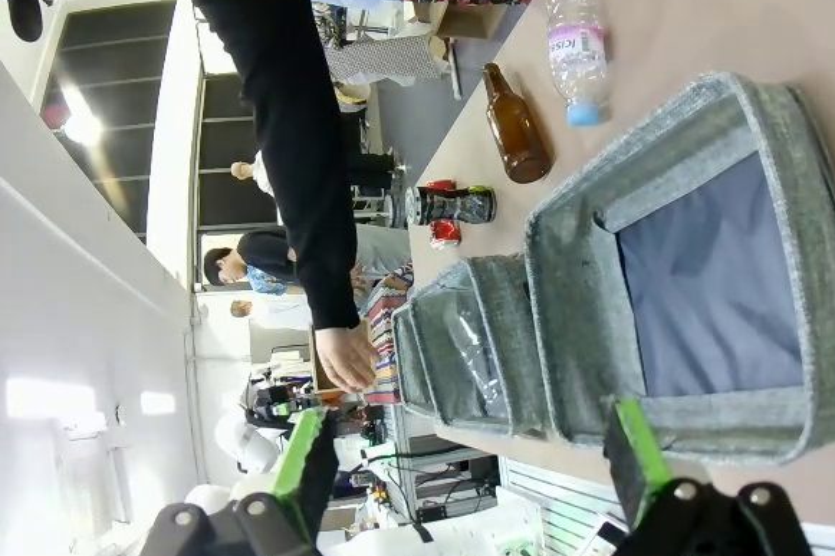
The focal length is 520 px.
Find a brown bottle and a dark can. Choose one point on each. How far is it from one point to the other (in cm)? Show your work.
Brown bottle: at (519, 141), depth ≈ 60.1 cm
Dark can: at (428, 204), depth ≈ 74.4 cm
Offset across the image ≈ 13.0 cm
Depth offset = 74.4 - 60.1 = 14.3 cm
Total distance = √(offset across the image² + depth offset²) = √(13.0² + 14.3²) = 19.3 cm
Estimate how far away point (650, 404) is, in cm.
44.3
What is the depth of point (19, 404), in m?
1.716
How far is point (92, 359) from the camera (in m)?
2.663
